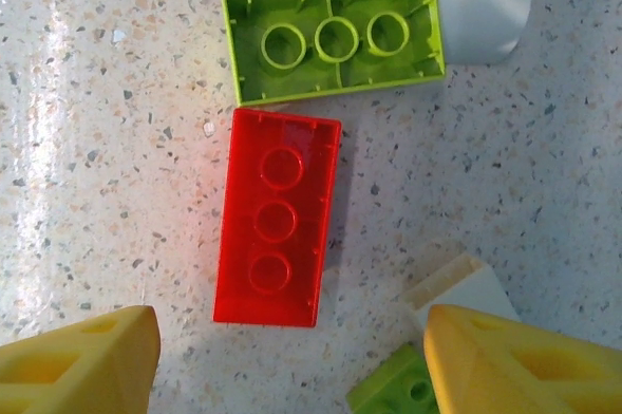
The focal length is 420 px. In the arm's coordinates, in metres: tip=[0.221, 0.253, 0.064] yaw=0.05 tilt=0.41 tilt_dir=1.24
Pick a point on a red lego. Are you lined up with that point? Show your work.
Red lego: at (282, 153)
Where the gripper would land: (274, 279)
Error right in the picture ≈ 0.004 m
Error up in the picture ≈ 0.038 m
Picture right, in the arm's axes = (cos(yaw), sin(yaw)) = (cos(0.05), sin(0.05)) = (0.999, 0.050)
Picture up, in the arm's axes = (-sin(yaw), cos(yaw)) = (-0.050, 0.999)
Move = error right × picture right + error up × picture up = 0.004 × (0.999, 0.050) + 0.038 × (-0.050, 0.999) = (0.002, 0.038) m
Goal = tip + move = (0.221, 0.253) + (0.002, 0.038) = (0.223, 0.291) m
Distance to move = √(0.002² + 0.038²) = 0.038 m
Lined up (within 0.02 m)? 0.038 ≥ 0.02, so no
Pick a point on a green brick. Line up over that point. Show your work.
Green brick: at (341, 37)
Where the gripper would land: (274, 279)
Error right in the picture ≈ 0.023 m
Error up in the picture ≈ 0.073 m
Picture right, in the arm's axes = (cos(yaw), sin(yaw)) = (cos(0.05), sin(0.05)) = (0.999, 0.050)
Picture up, in the arm's axes = (-sin(yaw), cos(yaw)) = (-0.050, 0.999)
Move = error right × picture right + error up × picture up = 0.023 × (0.999, 0.050) + 0.073 × (-0.050, 0.999) = (0.019, 0.074) m
Goal = tip + move = (0.221, 0.253) + (0.019, 0.074) = (0.240, 0.327) m
Distance to move = √(0.019² + 0.074²) = 0.076 m
Lined up before moving (within 0.02 m)? 0.076 ≥ 0.02, so no
